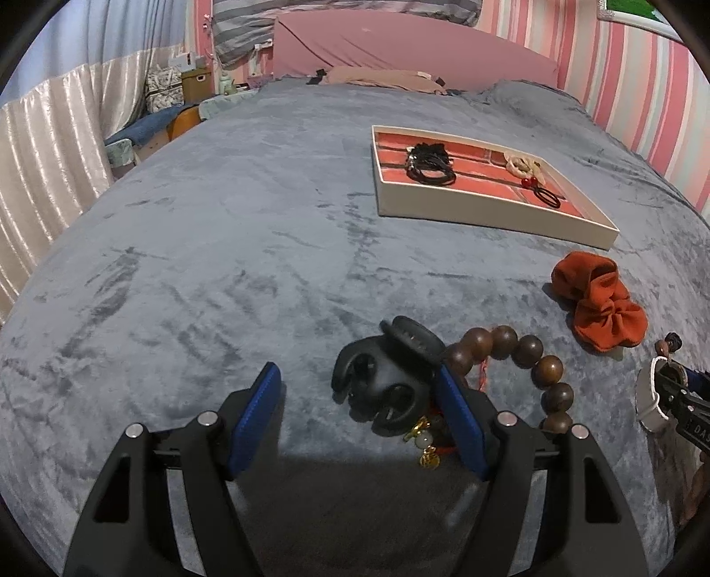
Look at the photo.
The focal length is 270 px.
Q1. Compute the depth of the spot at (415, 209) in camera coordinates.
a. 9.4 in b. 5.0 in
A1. a

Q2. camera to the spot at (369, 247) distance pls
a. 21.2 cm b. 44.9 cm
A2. a

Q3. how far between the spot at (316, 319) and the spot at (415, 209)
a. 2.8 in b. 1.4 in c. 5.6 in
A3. c

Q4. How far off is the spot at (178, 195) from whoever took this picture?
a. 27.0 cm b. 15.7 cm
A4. a

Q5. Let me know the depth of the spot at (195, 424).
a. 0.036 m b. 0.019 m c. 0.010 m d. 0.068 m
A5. d

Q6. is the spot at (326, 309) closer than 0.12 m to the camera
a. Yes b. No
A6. b

